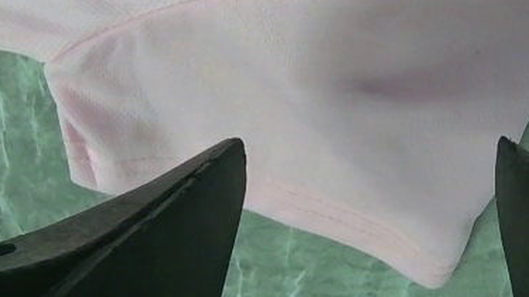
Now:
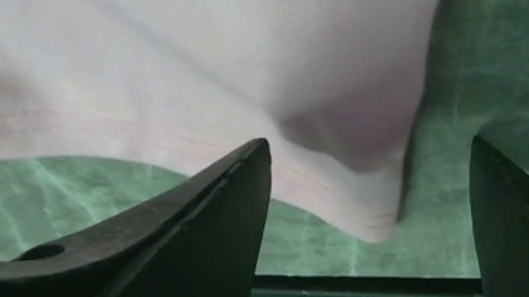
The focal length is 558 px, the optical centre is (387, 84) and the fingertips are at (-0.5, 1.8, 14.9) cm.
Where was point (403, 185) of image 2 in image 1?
[467, 244]
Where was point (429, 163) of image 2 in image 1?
[488, 226]
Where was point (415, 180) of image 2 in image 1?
[473, 239]
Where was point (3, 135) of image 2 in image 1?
[130, 174]
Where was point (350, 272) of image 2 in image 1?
out of view
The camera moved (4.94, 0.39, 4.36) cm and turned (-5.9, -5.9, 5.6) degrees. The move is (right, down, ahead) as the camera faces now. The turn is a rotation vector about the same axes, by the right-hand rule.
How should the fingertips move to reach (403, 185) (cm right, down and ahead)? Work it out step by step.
Same point in image 1: (467, 244)
Lens distortion: small
Corrected for the turn = (467, 244) rotated by (5.9, 5.9, -5.6) degrees = (537, 175)
Shift in x = 537 - 403 = 134 px
Pixels from centre = 537 - 387 = 150 px
Depth = (focal length · move right - pixels from centre · move ahead) / shift = (558 · 4.94 - 150 · 4.36) / 134 = (2756.52 - 654) / 134 = 2102.52 / 134 = 15.7 cm
Right of the camera = (x - centre x) · depth / focal length = (403 - 387) · 15.7 / 558 = 0.5 cm
Down from the camera = (y - centre y) · depth / focal length = (185 - 84) · 15.7 / 558 = 2.8 cm
From the fingertips = (right, down, depth) - fingertips = (0.5, 2.8, 15.7) - (-0.5, 1.8, 14.9) = (1.0, 1.0, 0.8) cm
Would closing now pinch that exact spot? maybe
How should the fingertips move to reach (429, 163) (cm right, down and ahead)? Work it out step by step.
Same point in image 1: (488, 226)
Lens distortion: small
Corrected for the turn = (488, 226) rotated by (5.9, 5.9, -5.6) degrees = (557, 156)
Shift in x = 557 - 429 = 128 px
Pixels from centre = 557 - 387 = 170 px
Depth = (focal length · move right - pixels from centre · move ahead) / shift = (558 · 4.94 - 170 · 4.36) / 128 = (2756.52 - 741.2) / 128 = 2015.32 / 128 = 15.7 cm
Right of the camera = (x - centre x) · depth / focal length = (429 - 387) · 15.7 / 558 = 1.2 cm
Down from the camera = (y - centre y) · depth / focal length = (163 - 84) · 15.7 / 558 = 2.2 cm
From the fingertips = (right, down, depth) - fingertips = (1.2, 2.2, 15.7) - (-0.5, 1.8, 14.9) = (1.7, 0.4, 0.8) cm
Would closing now pinch that exact spot? yes
